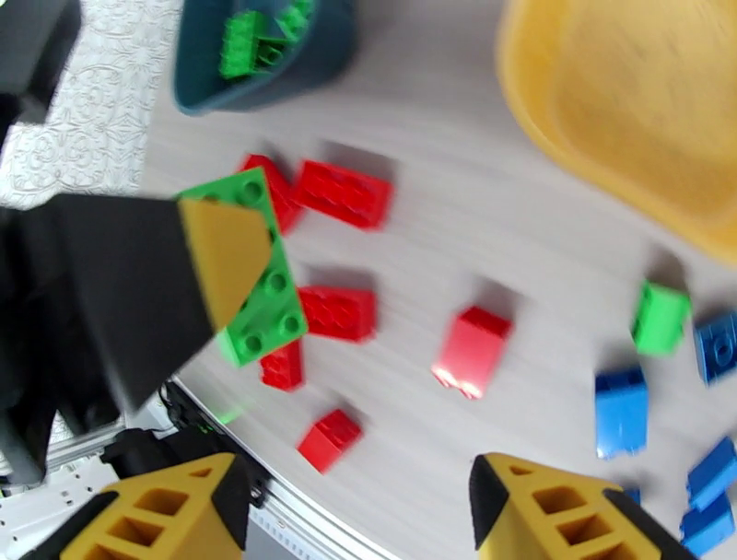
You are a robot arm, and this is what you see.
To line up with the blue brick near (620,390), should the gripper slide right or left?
right
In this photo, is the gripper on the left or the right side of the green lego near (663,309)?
left
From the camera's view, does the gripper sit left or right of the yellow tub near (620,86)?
left
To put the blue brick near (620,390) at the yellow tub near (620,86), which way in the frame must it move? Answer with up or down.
up
